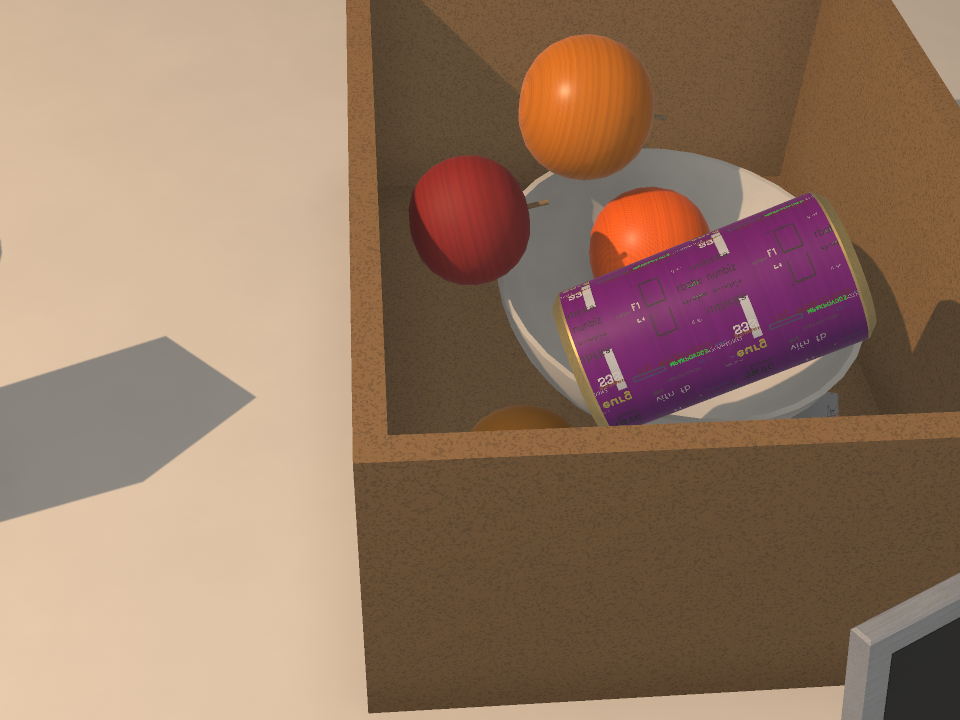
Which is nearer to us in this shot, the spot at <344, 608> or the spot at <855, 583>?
the spot at <855, 583>
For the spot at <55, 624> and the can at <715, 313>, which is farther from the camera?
the spot at <55, 624>
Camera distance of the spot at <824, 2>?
76.4 centimeters
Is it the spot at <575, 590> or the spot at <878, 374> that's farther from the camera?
the spot at <878, 374>
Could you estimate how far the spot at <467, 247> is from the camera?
57.3 centimeters
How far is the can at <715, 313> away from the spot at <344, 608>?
23.2 centimeters
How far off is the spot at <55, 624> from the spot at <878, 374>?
45.0 centimeters
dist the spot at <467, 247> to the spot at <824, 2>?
33.1 centimeters
